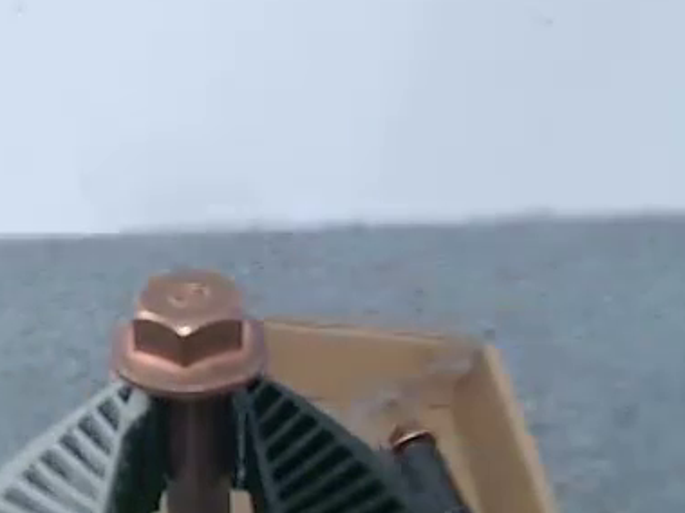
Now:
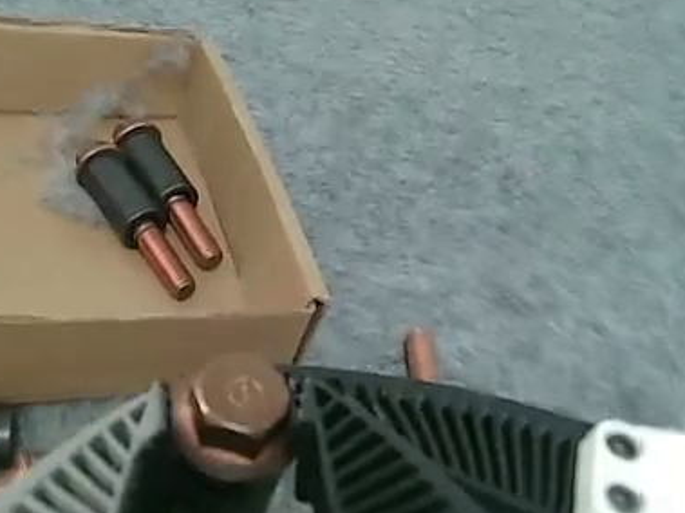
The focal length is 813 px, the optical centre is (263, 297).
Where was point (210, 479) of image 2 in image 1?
moved
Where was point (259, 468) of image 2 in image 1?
moved
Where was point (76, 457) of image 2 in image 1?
on the gripper
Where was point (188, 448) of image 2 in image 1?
moved
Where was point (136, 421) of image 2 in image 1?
on the gripper
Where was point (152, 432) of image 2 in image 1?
on the gripper
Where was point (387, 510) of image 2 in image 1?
on the gripper
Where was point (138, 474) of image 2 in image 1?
on the gripper
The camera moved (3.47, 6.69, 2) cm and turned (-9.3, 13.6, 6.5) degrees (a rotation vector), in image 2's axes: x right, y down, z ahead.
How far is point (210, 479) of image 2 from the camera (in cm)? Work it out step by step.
Same point in image 1: it moved, so can't triangulate
Estimated depth ~ 12.3 cm
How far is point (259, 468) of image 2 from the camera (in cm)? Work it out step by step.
Same point in image 1: it moved, so can't triangulate
Estimated depth ~ 12.1 cm
